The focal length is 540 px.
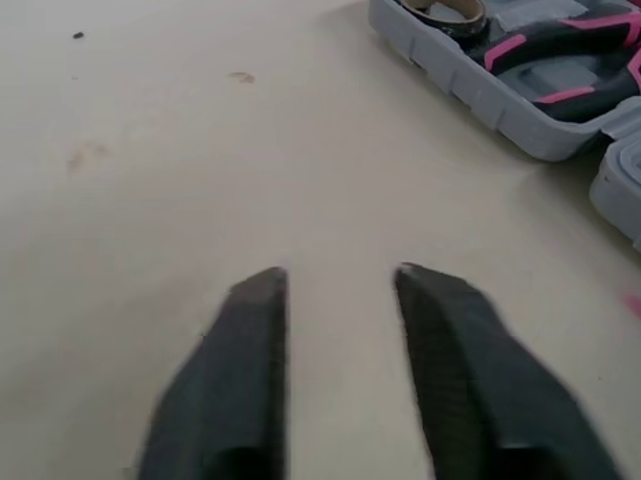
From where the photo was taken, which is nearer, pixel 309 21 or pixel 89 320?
pixel 89 320

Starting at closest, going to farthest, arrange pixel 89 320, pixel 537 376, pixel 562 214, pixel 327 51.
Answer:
pixel 537 376 < pixel 89 320 < pixel 562 214 < pixel 327 51

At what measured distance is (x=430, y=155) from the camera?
20.4cm

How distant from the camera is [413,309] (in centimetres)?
8.8

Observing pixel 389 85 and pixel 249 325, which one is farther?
pixel 389 85

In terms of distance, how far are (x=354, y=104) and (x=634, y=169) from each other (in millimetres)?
100

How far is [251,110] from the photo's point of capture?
0.206 metres

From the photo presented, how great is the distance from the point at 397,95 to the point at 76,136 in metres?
0.126

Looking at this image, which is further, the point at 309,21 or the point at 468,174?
the point at 309,21

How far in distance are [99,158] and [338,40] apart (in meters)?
0.119

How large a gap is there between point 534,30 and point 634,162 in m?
0.076

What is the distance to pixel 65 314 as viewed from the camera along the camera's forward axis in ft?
0.480

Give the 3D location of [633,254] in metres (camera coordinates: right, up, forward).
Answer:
(0.104, -0.005, 0.185)

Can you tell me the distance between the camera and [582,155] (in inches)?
8.11

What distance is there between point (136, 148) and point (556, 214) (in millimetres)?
149

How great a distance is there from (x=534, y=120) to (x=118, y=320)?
0.148 metres

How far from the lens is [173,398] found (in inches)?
2.49

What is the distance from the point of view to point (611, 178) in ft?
0.574

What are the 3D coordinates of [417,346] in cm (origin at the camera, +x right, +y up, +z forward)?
(1.5, -1.7, 8.7)

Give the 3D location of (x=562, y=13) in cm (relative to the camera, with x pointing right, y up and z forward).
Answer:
(10.6, 10.0, 24.1)

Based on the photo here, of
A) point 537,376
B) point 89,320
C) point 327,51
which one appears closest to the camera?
point 537,376

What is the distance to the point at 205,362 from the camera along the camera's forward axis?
6.7 centimetres

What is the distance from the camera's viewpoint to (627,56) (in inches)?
9.26
